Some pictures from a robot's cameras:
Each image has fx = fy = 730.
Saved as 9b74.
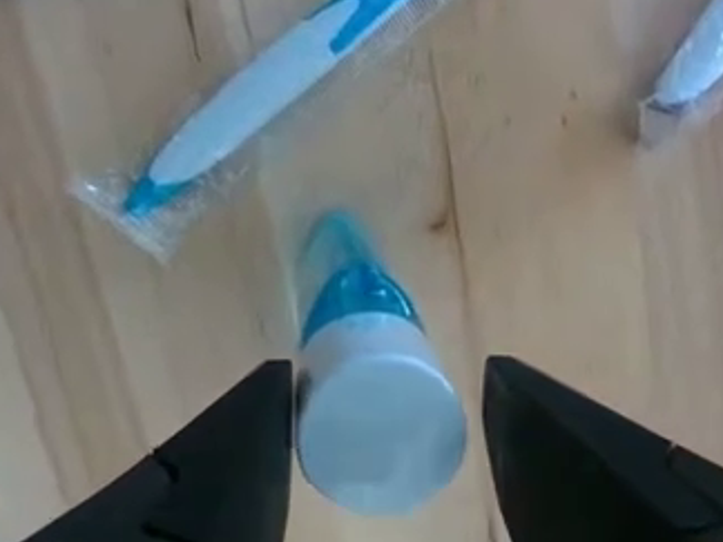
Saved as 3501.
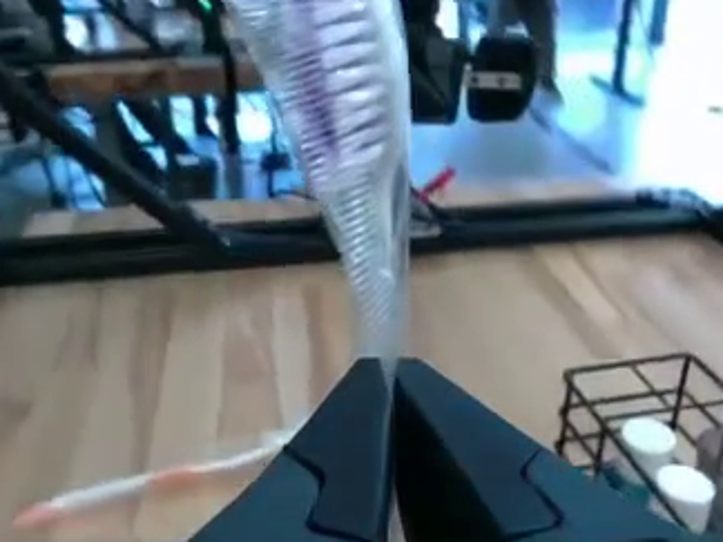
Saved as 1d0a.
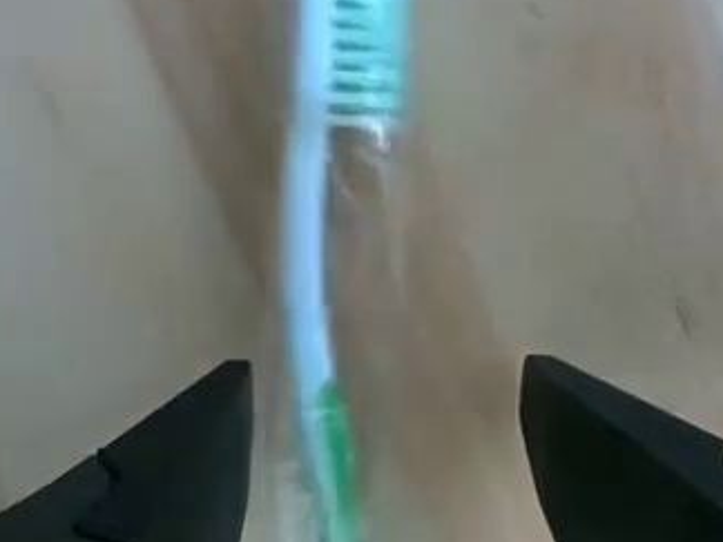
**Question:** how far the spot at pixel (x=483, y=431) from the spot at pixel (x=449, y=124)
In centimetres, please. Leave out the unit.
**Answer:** 5

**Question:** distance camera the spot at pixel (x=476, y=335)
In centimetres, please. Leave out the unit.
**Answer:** 11

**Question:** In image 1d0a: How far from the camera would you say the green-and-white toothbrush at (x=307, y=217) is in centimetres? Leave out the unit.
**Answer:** 10

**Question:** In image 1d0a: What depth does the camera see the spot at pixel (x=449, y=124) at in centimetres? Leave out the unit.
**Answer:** 10

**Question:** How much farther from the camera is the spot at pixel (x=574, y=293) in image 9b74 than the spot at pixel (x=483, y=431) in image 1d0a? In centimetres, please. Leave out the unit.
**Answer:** 8

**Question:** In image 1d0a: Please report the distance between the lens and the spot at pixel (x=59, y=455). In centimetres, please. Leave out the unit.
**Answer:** 12

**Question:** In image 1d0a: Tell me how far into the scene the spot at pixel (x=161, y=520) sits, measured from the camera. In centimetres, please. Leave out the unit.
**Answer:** 6

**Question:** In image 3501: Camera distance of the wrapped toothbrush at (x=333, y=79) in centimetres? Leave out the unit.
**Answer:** 11

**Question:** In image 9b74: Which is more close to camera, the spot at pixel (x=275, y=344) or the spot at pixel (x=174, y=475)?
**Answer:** spot at pixel (x=174, y=475)

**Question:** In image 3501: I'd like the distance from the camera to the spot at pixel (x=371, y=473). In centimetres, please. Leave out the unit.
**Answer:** 7

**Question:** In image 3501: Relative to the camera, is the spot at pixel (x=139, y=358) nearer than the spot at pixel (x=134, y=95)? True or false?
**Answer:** true

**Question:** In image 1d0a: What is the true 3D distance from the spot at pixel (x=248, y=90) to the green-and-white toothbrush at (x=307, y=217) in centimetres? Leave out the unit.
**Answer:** 2

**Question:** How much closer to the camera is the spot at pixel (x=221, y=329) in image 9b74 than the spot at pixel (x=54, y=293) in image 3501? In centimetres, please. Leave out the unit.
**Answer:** 48

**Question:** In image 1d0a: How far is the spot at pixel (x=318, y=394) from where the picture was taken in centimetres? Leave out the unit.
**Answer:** 11

